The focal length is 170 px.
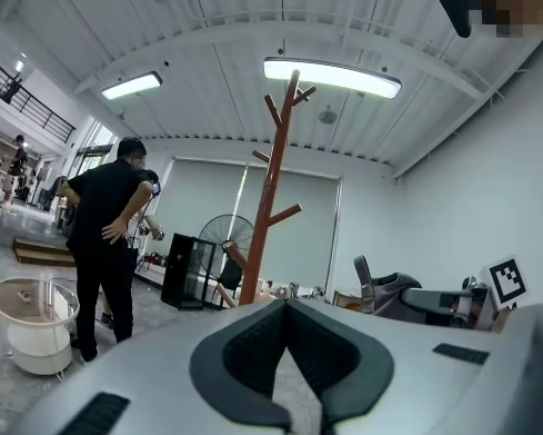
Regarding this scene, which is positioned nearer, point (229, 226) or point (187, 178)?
point (229, 226)

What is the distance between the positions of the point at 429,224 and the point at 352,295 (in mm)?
1492

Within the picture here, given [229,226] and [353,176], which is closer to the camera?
[229,226]

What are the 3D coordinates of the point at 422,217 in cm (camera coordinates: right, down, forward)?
(220.1, -0.4, 191.2)

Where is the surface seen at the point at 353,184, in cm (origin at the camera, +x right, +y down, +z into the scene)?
(140.3, -57.9, 264.4)

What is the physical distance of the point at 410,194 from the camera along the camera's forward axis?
7.376 feet

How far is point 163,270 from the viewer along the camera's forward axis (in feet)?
8.507

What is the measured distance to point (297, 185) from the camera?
292.4 cm

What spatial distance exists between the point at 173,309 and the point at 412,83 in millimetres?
3983

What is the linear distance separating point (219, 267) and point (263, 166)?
1.870 meters

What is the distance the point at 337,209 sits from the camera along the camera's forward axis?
2747 millimetres

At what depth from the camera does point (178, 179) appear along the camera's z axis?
10.387 feet

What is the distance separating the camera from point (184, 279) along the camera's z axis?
2.152 metres

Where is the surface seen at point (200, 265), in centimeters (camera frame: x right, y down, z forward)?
(-110.9, 73.8, 246.4)

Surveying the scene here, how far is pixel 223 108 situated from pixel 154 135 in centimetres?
203.6

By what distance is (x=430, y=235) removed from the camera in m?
1.714

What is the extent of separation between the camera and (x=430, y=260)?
5.368 ft

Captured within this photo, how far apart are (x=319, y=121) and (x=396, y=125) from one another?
1.056 m

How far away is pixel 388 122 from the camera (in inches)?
67.44

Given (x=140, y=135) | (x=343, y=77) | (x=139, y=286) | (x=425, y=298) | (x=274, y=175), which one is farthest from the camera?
(x=140, y=135)

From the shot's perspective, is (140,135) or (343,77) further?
(140,135)

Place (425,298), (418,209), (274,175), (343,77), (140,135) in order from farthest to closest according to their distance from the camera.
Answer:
(140,135) → (418,209) → (343,77) → (274,175) → (425,298)

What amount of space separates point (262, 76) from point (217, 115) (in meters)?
1.069
